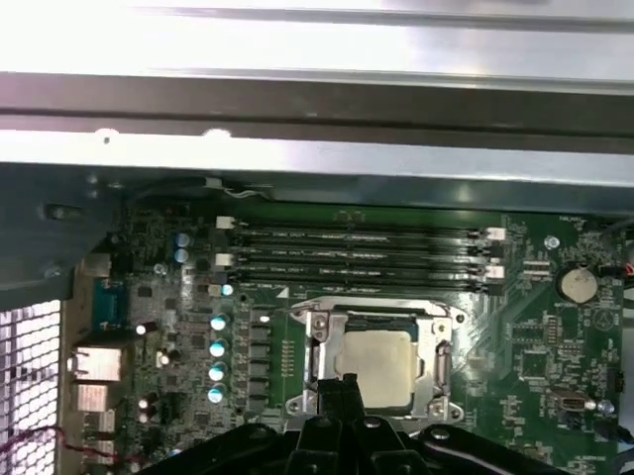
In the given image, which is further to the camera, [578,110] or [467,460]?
[467,460]

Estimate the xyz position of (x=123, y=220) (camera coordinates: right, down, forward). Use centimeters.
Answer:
(-11.2, -1.3, 23.0)

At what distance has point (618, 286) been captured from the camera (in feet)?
0.75

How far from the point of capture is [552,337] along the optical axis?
0.23 metres

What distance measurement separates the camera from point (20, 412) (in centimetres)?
16.9

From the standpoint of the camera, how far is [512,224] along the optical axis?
228 mm

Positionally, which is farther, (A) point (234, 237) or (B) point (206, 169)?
(A) point (234, 237)

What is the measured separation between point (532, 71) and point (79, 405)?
333 mm

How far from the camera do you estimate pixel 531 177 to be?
0.261ft

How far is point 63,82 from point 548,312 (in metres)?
0.25

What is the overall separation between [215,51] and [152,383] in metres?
0.21

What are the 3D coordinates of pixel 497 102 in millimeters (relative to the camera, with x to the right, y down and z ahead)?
(37, -28, 78)

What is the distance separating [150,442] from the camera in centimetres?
22.3

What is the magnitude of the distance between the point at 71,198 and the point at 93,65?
152 mm

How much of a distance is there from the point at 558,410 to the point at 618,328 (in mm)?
60

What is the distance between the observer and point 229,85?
79mm

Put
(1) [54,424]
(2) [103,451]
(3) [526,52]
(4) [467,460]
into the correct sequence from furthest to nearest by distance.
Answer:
(3) [526,52], (2) [103,451], (1) [54,424], (4) [467,460]

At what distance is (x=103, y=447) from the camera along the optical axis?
214 millimetres

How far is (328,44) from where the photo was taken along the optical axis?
254 millimetres

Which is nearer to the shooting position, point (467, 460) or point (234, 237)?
point (467, 460)

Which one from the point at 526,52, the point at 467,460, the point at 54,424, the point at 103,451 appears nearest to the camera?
the point at 467,460

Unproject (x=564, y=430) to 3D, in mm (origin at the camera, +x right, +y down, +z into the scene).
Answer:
(146, 111, 227)

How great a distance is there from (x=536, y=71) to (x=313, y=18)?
0.490ft
